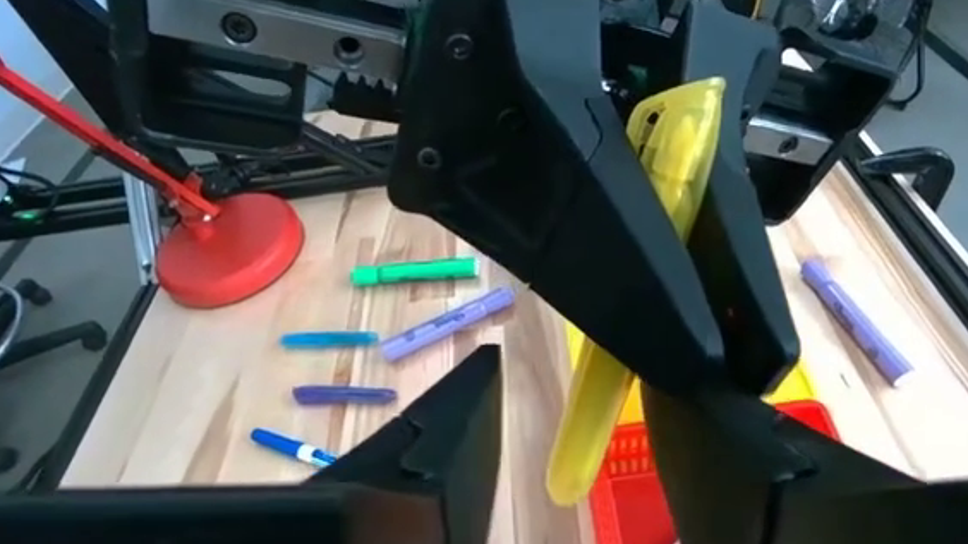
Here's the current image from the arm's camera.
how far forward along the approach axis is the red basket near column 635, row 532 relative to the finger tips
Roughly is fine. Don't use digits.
eighteen centimetres
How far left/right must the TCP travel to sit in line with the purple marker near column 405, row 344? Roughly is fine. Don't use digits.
left: eleven centimetres
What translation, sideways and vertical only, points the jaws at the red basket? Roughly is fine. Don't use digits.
right: six centimetres, down: twenty-three centimetres
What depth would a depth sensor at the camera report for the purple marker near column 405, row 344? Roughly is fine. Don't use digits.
forty-seven centimetres
